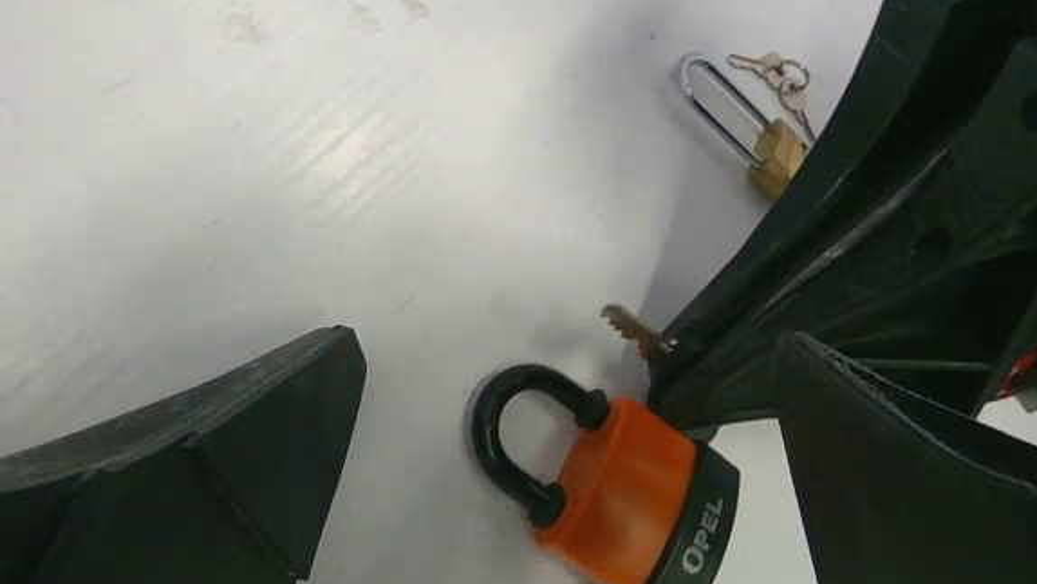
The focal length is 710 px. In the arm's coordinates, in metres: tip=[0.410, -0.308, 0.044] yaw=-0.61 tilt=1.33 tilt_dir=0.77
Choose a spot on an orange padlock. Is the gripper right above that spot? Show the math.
Orange padlock: pixel (624, 489)
Going straight down, the gripper lands at: (483, 369)
Gap right in the picture ~ 0.030 m
Gap up in the picture ~ -0.028 m
Picture right, in the arm's axes = (cos(yaw), sin(yaw)) = (cos(-0.61), sin(-0.61)) = (0.820, -0.573)
Picture up, in the arm's axes = (-sin(yaw), cos(yaw)) = (0.573, 0.820)
Move = gap right * picture right + gap up * picture up = 0.030 * (0.820, -0.573) + (-0.028) * (0.573, 0.820) = (0.009, -0.040) m
New position = tip + move = (0.410, -0.308) + (0.009, -0.040) = (0.419, -0.348) m
Length of the move = sqrt(0.009**2 + (-0.040)**2) = 0.041 m
Lined up (within 0.02 m)? 0.041 >= 0.02, so no
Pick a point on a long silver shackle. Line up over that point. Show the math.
Long silver shackle: pixel (718, 109)
Going straight down, the gripper lands at: (483, 369)
Gap right in the picture ~ 0.089 m
Gap up in the picture ~ 0.110 m
Picture right, in the arm's axes = (cos(yaw), sin(yaw)) = (cos(-0.61), sin(-0.61)) = (0.820, -0.573)
Picture up, in the arm's axes = (-sin(yaw), cos(yaw)) = (0.573, 0.820)
Move = gap right * picture right + gap up * picture up = 0.089 * (0.820, -0.573) + 0.110 * (0.573, 0.820) = (0.136, 0.039) m
New position = tip + move = (0.410, -0.308) + (0.136, 0.039) = (0.546, -0.269) m
Length of the move = sqrt(0.136**2 + 0.039**2) = 0.141 m
Lined up to begin with (within 0.02 m)? 0.141 >= 0.02, so no
